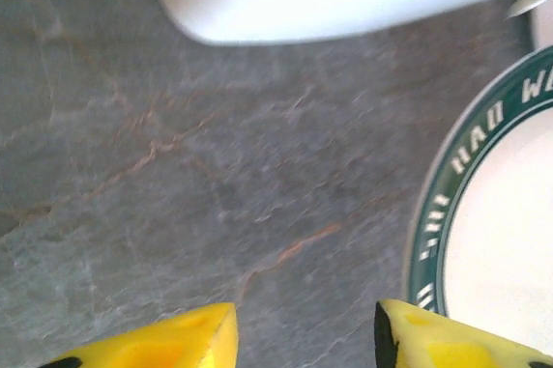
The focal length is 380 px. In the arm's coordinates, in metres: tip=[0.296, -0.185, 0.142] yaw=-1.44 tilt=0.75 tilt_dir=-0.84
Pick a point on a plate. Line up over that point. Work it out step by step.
Plate: pixel (491, 233)
Spot straight below the gripper: (155, 238)
Gap right in the image ≈ 0.108 m
Gap up in the image ≈ 0.006 m
Image right, in the arm's axes = (cos(yaw), sin(yaw)) = (cos(-1.44), sin(-1.44)) = (0.130, -0.991)
Image up, in the arm's axes = (-sin(yaw), cos(yaw)) = (0.991, 0.130)
Move = gap right · image right + gap up · image up = 0.108 · (0.130, -0.991) + 0.006 · (0.991, 0.130) = (0.020, -0.106) m
New position = tip + move = (0.296, -0.185) + (0.020, -0.106) = (0.316, -0.291) m
Distance to move = √(0.020² + (-0.106)²) = 0.108 m
Lined up already (within 0.02 m)? 0.108 ≥ 0.02, so no
